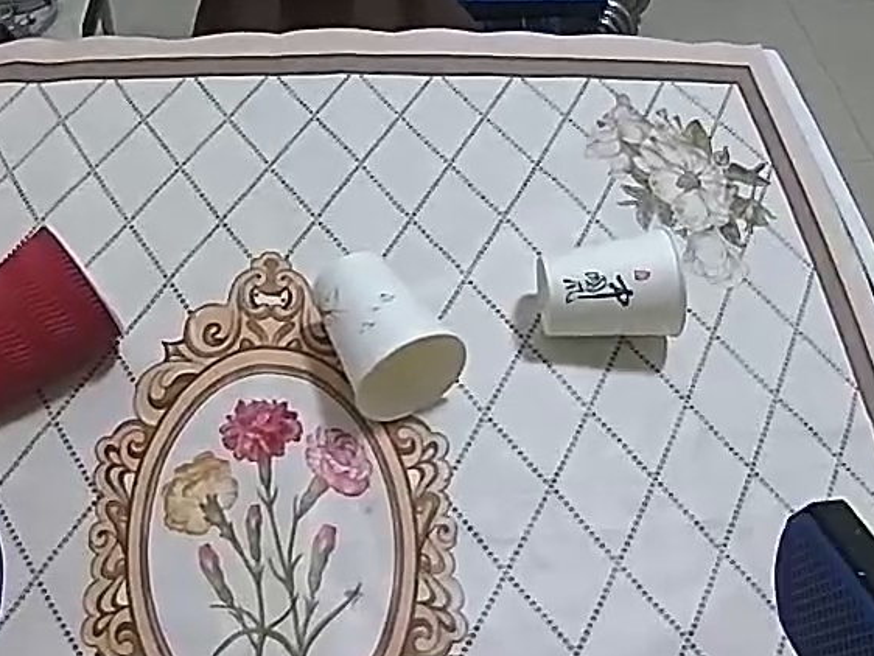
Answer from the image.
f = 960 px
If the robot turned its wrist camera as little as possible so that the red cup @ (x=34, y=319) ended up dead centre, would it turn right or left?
left

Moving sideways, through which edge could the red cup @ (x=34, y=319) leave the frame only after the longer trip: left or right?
right

